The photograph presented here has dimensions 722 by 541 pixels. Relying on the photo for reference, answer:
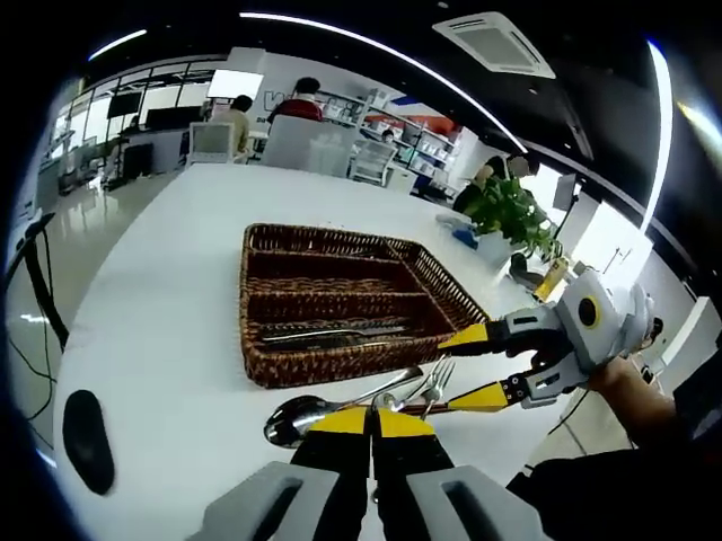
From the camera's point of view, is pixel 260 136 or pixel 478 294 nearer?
pixel 478 294

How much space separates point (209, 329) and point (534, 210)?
0.860 meters

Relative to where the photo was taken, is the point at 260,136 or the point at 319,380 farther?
the point at 260,136

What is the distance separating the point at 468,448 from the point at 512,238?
68.3 centimetres

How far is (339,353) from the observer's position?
0.213 m

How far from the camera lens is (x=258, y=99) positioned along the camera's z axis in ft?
9.160

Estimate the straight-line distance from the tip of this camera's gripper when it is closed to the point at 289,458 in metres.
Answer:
0.121

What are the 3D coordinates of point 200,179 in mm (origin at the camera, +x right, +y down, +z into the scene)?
(-544, -346, 540)

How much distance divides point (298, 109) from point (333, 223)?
63.22 inches

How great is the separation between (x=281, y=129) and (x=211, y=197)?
27.26 inches

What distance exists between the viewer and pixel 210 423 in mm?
149

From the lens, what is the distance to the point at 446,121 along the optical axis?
3.650 m

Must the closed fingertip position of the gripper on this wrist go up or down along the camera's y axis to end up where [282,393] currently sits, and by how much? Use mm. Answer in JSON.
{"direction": "down", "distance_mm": 51}

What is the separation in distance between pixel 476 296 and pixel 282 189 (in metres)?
0.629

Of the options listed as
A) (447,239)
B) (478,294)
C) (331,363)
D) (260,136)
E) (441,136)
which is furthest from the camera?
(441,136)

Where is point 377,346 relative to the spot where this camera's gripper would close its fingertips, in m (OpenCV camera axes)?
(0.006, 0.006, 0.110)

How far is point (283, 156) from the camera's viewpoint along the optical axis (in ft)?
3.164

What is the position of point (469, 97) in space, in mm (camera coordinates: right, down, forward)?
(1600, -3230, 2782)

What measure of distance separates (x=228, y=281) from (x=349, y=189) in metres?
0.714

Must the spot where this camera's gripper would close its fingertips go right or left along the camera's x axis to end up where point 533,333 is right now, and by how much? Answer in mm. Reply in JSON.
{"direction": "right", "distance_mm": 143}

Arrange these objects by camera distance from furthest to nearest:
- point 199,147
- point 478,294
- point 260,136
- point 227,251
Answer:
point 260,136 → point 199,147 → point 478,294 → point 227,251

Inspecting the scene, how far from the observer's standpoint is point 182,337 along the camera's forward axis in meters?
0.198

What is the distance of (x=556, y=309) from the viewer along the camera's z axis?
6.94 inches

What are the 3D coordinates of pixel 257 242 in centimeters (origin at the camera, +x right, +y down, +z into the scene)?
(-19.1, -7.8, 35.3)

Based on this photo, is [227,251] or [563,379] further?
[227,251]

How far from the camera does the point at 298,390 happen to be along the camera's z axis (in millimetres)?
216

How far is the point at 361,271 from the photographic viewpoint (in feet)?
1.269
